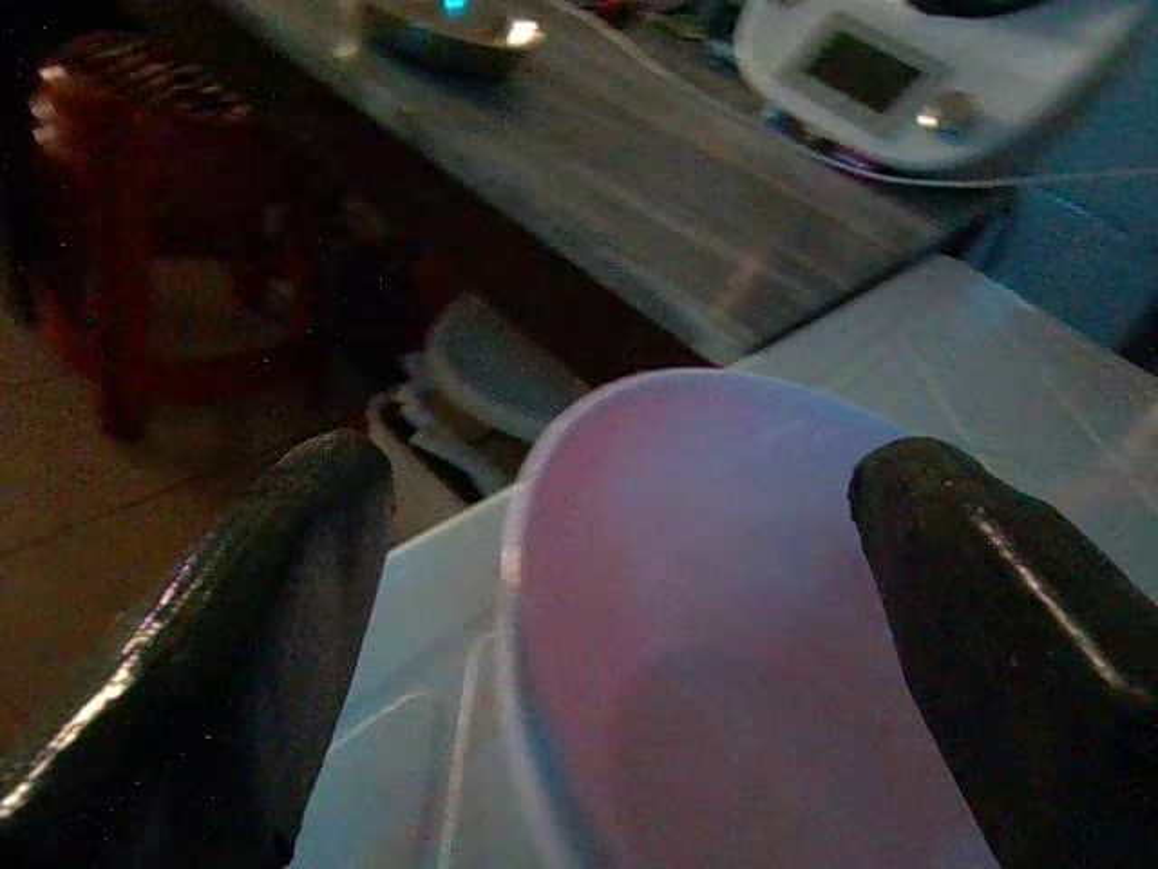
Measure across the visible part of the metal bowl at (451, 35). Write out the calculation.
Real span ≈ 12.1 cm
Opposite edges: (362, 27), (540, 44)
Apparent span = √((540 - 362)² + (44 - 27)²) = 179 px
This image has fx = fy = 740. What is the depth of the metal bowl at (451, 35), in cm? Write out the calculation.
Depth = focal length · real span / apparent span = 740 · 12.1 / 179 = 50.0 cm
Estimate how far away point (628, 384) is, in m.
0.15
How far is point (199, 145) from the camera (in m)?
0.86
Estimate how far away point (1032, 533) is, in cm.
7.2
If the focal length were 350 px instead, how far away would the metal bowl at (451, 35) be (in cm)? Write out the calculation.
Depth = focal length · real span / apparent span = 350 · 12.1 / 179 = 23.7 cm
